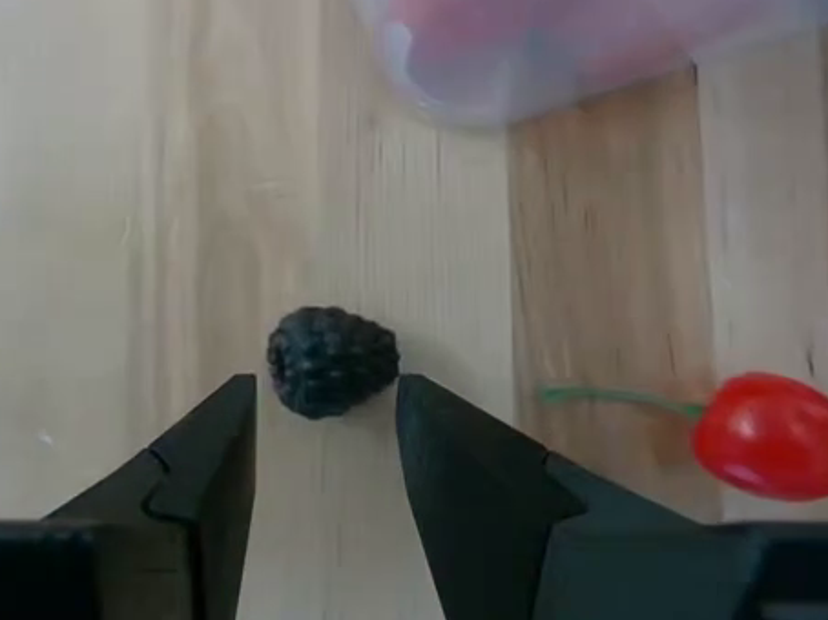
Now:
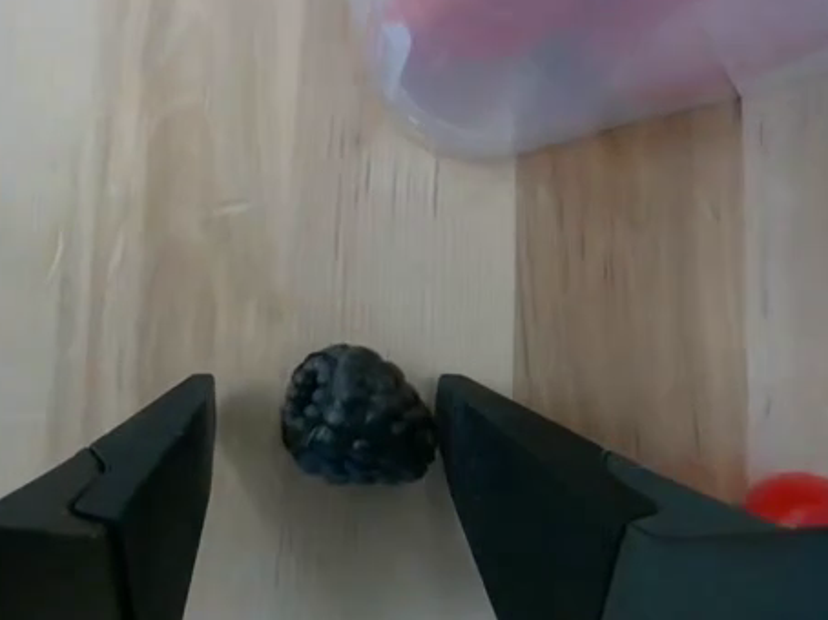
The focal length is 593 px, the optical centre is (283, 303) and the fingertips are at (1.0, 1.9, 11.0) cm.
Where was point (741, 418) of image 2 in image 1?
[708, 338]
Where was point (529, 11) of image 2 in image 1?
[506, 6]
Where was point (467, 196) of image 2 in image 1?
[466, 162]
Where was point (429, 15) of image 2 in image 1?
[425, 15]
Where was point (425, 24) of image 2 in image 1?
[422, 23]
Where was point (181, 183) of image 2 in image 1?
[225, 167]
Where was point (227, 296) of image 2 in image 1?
[268, 258]
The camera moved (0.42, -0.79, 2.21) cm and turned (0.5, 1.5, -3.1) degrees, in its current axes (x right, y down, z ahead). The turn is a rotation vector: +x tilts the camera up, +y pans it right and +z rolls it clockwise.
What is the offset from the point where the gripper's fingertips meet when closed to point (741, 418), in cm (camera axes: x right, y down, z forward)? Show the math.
Same point in image 1: (708, 338)
Lens distortion: small
Without the rotation = (708, 338) rotated by (-0.5, -1.5, 3.1) degrees = (683, 365)
Disparity in x = 683 − 741 = -58 px
Pixels from centre = 683 − 283 = 400 px
Depth = (focal length × move right − pixels from centre × move ahead) / disparity = (593 × 0.42 − 400 × 2.21) / (-58) = (249.06 − 884) / (-58) = -634.94 / (-58) = 10.9 cm
Right of the camera = (x − centre x) × depth / focal length = (741 − 283) × 10.9 / 593 = 8.4 cm
Down from the camera = (y − centre y) × depth / focal length = (418 − 303) × 10.9 / 593 = 2.1 cm
From the fingertips = (right, down, depth) − fingertips = (8.4, 2.1, 10.9) − (1.0, 1.9, 11.0) = (7.4, 0.2, -0.1) cm
Would the fingertips close on that exact spot? no
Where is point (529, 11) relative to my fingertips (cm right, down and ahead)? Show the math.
Same point in image 1: (506, 6)
Lens distortion: small
Without the rotation = (506, 6) rotated by (-0.5, -1.5, 3.1) degrees = (503, 27)
Disparity in x = 503 − 529 = -26 px
Pixels from centre = 503 − 283 = 220 px
Depth = (focal length × move right − pixels from centre × move ahead) / disparity = (593 × 0.42 − 220 × 2.21) / (-26) = (249.06 − 486.2) / (-26) = -237.14 / (-26) = 9.1 cm
Right of the camera = (x − centre x) × depth / focal length = (529 − 283) × 9.1 / 593 = 3.8 cm
Down from the camera = (y − centre y) × depth / focal length = (11 − 303) × 9.1 / 593 = -4.5 cm
From the fingertips = (right, down, depth) − fingertips = (3.8, -4.5, 9.1) − (1.0, 1.9, 11.0) = (2.8, -6.4, -1.9) cm
Would the fingertips close on that exact spot? no
